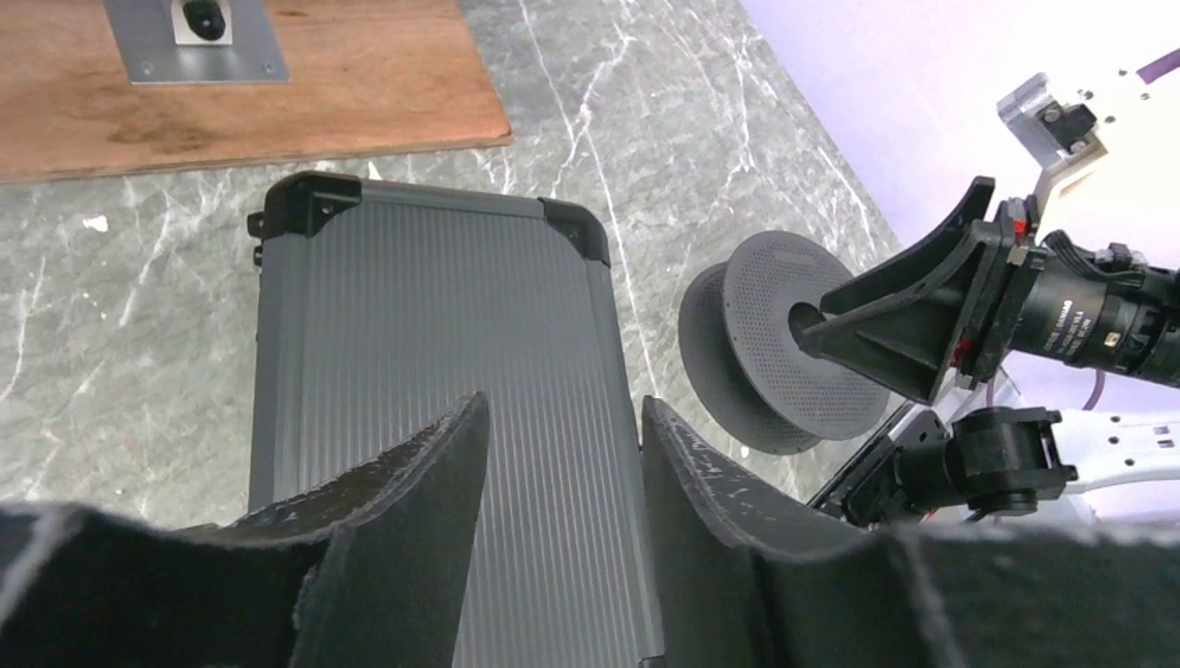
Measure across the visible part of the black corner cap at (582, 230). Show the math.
Real span ≈ 5.4 cm
Opposite edges: (551, 200), (609, 256)
Span in pixels = √((609 - 551)² + (256 - 200)²) = 81 px
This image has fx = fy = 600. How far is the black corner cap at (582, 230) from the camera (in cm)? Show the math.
Depth = focal length × real span / span in pixels = 600 × 5.4 / 81 = 40.0 cm
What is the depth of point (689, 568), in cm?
8.2
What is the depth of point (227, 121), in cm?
41.5
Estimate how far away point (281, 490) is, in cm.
27.4
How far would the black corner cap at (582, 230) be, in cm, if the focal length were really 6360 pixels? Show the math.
Depth = focal length × real span / span in pixels = 6360 × 5.4 / 81 = 424.0 cm
